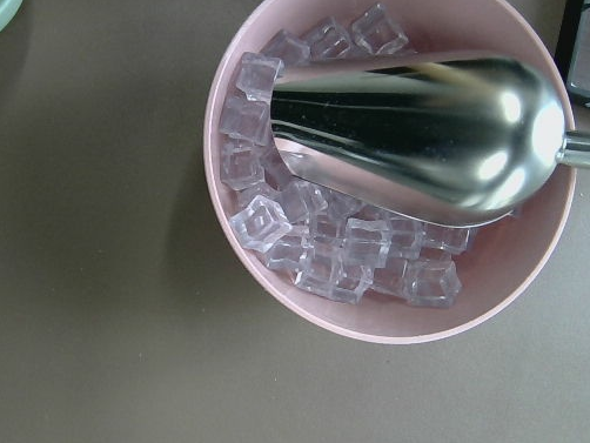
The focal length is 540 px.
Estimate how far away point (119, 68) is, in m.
0.354
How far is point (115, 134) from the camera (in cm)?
35.2
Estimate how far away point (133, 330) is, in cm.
35.0
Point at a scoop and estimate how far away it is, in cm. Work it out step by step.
Pixel: (447, 140)
Endpoints: (277, 147), (587, 134)
Apparent size = √((587 - 277)² + (147 - 134)²) = 310 px
Actual size ≈ 15.8 cm
Distance = focal length × actual size / apparent size = 540 × 15.8 / 310 = 27.5 cm
